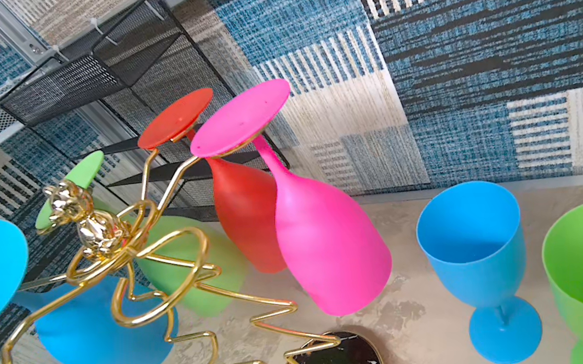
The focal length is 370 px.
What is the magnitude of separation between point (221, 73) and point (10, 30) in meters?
0.402

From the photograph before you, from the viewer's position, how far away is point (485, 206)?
0.297 m

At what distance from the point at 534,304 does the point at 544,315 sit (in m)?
0.015

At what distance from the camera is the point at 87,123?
0.898 meters

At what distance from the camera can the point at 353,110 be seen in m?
0.580

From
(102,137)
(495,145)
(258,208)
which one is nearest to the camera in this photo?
(258,208)

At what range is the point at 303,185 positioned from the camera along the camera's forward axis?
28.6cm

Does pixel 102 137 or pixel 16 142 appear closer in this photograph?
pixel 16 142

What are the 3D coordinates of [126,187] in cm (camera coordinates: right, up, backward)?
(-35.0, -1.8, -92.7)

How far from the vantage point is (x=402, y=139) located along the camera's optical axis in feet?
1.857

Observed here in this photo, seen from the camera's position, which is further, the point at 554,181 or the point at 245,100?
the point at 554,181

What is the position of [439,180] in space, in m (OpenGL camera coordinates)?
(0.245, 0.002, -0.578)

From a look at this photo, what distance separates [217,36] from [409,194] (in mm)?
372

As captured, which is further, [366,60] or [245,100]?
[366,60]

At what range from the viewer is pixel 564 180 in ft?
1.450

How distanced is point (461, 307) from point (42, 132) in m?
0.822

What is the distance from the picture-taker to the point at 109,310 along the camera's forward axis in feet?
1.073

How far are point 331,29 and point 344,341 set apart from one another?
37.7 centimetres

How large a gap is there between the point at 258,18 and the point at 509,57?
13.24 inches

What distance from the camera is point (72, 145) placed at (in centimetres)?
87.1

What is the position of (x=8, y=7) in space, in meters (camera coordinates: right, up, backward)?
(-0.468, 0.274, -0.794)

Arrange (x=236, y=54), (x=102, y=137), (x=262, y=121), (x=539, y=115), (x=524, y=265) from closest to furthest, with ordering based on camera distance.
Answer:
(x=262, y=121)
(x=524, y=265)
(x=539, y=115)
(x=236, y=54)
(x=102, y=137)

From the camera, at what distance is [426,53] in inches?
18.18
